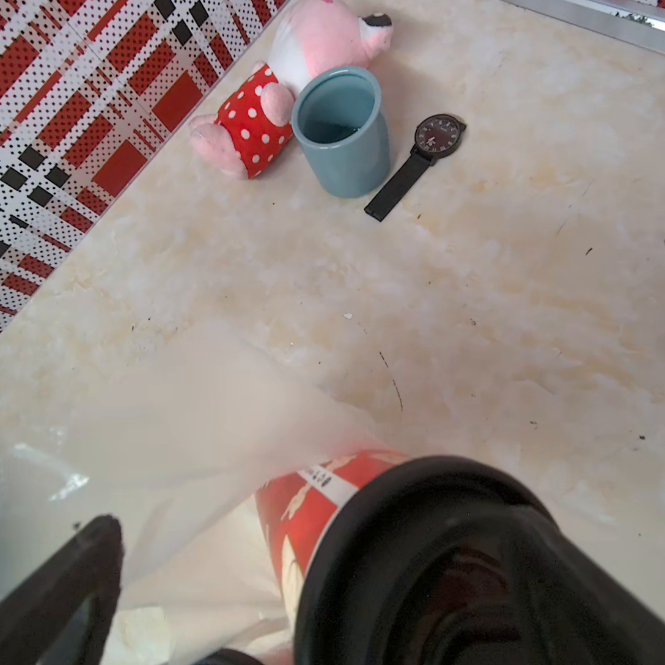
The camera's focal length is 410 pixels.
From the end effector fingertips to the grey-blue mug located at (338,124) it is 35 cm.
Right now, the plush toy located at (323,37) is 37 cm from the gripper tips.
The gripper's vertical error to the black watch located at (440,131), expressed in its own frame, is 6 cm up.
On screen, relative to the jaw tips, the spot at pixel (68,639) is lower.
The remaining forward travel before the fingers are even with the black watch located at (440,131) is 34 cm.
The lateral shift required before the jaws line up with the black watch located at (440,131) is 12 cm right.
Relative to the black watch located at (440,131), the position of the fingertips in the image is lower.
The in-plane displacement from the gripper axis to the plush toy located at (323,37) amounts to 1 cm right and 13 cm up.
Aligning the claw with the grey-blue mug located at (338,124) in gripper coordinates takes 2 cm right and 7 cm up.
